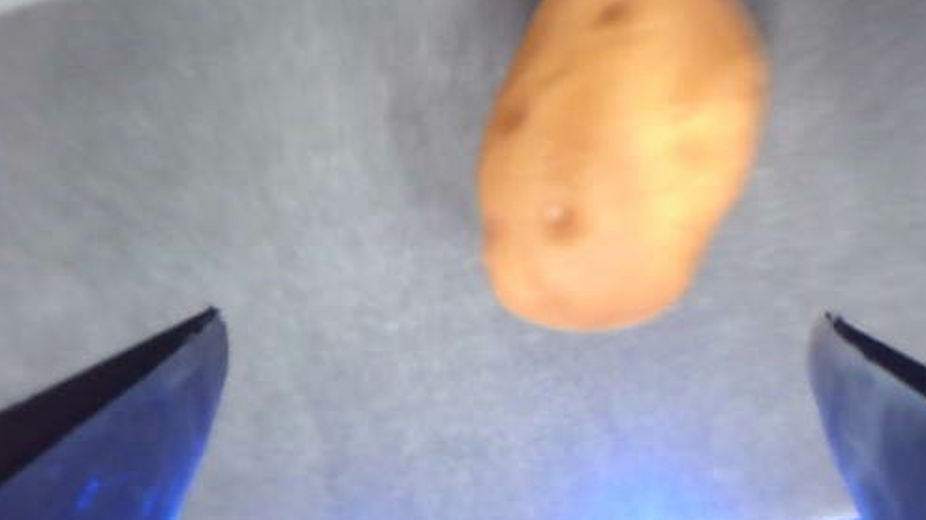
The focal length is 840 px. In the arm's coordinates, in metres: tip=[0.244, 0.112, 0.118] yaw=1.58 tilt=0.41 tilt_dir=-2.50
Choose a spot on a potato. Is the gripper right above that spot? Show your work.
Potato: at (626, 136)
Going straight down, the gripper lands at: (598, 269)
Error right in the image ≈ 0.005 m
Error up in the image ≈ 0.031 m
Image right, in the arm's axes = (cos(yaw), sin(yaw)) = (cos(1.58), sin(1.58)) = (-0.009, 1.000)
Image up, in the arm's axes = (-sin(yaw), cos(yaw)) = (-1.000, -0.009)
Move = error right × image right + error up × image up = 0.005 × (-0.009, 1.000) + 0.031 × (-1.000, -0.009) = (-0.031, 0.005) m
New position = tip + move = (0.244, 0.112) + (-0.031, 0.005) = (0.213, 0.117) m
Length of the move = √((-0.031)² + 0.005²) = 0.031 m
Lined up (within 0.02 m)? 0.031 ≥ 0.02, so no
